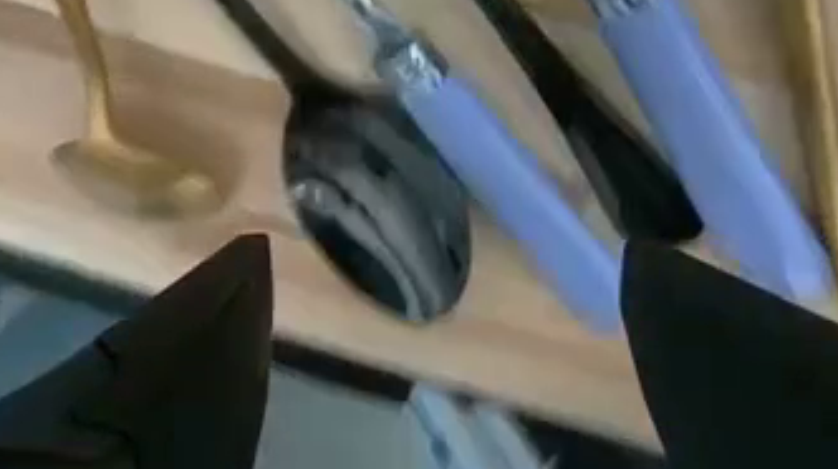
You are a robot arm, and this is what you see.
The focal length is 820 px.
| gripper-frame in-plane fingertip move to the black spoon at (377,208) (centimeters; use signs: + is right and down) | (-1.4, 2.3) |
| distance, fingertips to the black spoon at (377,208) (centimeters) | 6.9 |
